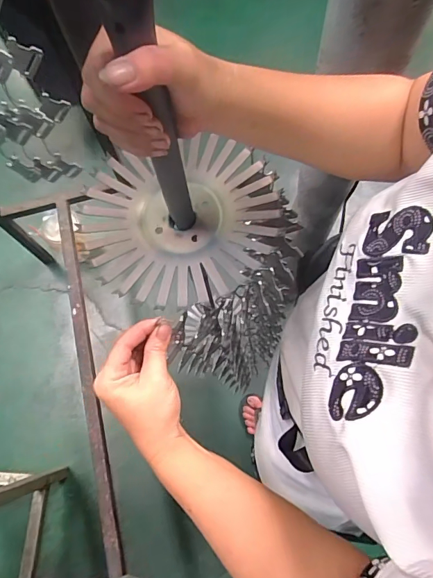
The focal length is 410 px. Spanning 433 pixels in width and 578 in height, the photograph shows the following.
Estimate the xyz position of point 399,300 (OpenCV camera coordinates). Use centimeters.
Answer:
(12.4, 0.8, 27.8)

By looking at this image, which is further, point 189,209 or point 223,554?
point 189,209

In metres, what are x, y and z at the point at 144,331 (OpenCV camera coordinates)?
(-0.066, 0.039, 0.384)

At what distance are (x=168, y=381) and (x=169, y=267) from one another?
11.0 cm

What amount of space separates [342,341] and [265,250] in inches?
5.59

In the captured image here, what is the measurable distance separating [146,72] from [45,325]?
1.338m

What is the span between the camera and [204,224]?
43.7cm

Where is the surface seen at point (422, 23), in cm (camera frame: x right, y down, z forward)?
(21.7, -28.0, 42.0)

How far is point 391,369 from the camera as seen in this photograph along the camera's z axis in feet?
0.830

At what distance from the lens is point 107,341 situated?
1383mm

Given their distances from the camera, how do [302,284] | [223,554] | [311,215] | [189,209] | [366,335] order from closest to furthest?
[366,335]
[223,554]
[189,209]
[302,284]
[311,215]

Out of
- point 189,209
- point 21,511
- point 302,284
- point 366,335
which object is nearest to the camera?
point 366,335

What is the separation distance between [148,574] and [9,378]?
0.718 m

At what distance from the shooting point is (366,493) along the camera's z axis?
23.8 cm

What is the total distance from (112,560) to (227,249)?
31.68 inches

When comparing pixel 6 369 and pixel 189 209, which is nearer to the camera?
pixel 189 209

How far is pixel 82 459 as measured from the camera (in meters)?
1.232

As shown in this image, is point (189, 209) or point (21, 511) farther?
point (21, 511)

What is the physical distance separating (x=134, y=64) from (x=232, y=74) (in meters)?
0.092

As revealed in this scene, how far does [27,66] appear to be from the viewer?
1.855ft

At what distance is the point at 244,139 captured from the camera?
33.8 centimetres

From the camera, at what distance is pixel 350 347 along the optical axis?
0.283 m

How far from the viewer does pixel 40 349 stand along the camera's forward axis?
1.393 metres
